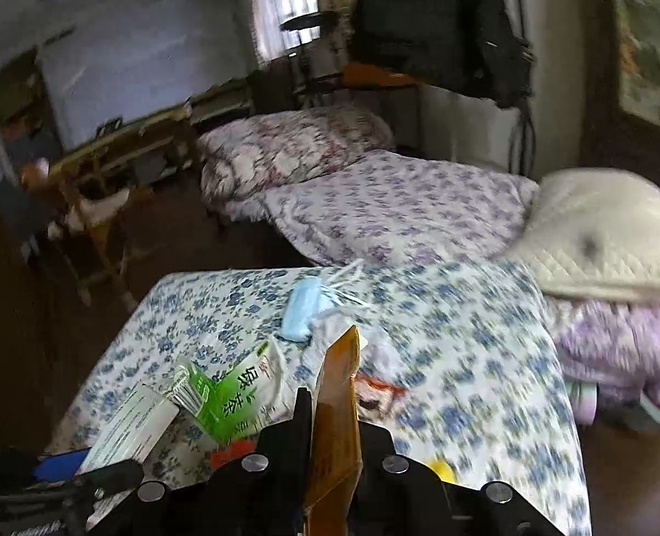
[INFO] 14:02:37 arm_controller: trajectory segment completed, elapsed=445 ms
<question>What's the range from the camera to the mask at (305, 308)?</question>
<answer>Around 0.30 m</answer>
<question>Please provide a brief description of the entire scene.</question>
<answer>The photograph shows a dim indoor room with a cloth-covered surface in the foreground, on which several small items and packages lie. A black gripper at the lower edge is around an upright orange-brown object. Patterned bedding, a pale cushion and assorted furniture are visible in the background.</answer>
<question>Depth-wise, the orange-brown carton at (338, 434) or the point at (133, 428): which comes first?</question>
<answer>The orange-brown carton</answer>
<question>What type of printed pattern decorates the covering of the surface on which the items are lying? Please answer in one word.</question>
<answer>Floral</answer>
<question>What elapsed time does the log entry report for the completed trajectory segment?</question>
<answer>The log entry reports an elapsed time of 445 ms.</answer>
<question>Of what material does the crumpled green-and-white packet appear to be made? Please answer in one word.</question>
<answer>Plastic</answer>
